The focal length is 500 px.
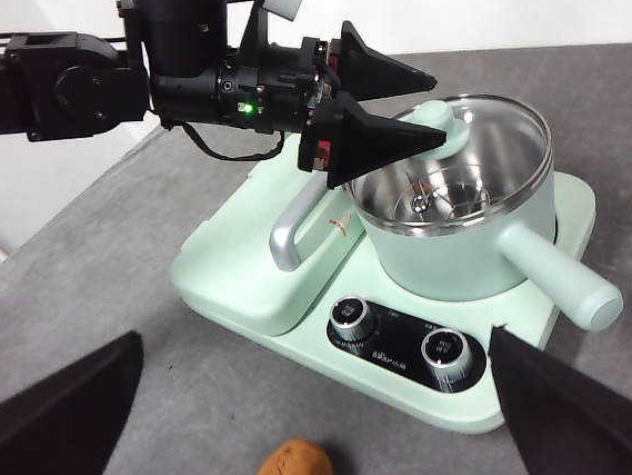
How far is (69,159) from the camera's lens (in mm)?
1562

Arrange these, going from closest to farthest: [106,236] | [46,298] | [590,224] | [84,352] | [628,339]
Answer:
[628,339] → [590,224] → [84,352] → [46,298] → [106,236]

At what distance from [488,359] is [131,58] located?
0.317 meters

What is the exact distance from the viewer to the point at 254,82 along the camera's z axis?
32.7 cm

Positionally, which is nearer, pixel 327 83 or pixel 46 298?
pixel 327 83

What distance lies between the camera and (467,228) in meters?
0.343

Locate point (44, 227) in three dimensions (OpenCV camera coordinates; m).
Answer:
(-0.472, -0.018, 0.877)

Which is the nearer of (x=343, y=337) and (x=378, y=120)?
(x=378, y=120)

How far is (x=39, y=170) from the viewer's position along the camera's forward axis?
1.515 m

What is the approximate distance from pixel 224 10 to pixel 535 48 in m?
0.549

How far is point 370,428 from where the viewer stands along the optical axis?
41.7cm

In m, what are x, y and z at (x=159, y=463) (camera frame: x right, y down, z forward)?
(-0.144, 0.207, 0.468)

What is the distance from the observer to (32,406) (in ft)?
0.284

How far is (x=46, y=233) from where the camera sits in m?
0.858

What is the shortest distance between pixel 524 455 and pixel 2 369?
0.708 m

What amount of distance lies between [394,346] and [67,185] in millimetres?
1483

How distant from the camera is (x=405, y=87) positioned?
0.403 meters

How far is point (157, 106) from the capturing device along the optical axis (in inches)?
13.40

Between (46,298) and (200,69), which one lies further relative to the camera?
(46,298)

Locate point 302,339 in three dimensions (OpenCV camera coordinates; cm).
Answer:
(-1.1, 8.8, 43.3)

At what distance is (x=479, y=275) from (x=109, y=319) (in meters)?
0.471

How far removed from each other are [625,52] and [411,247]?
47.5 centimetres

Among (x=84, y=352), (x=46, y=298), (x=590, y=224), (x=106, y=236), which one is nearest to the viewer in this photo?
(x=590, y=224)
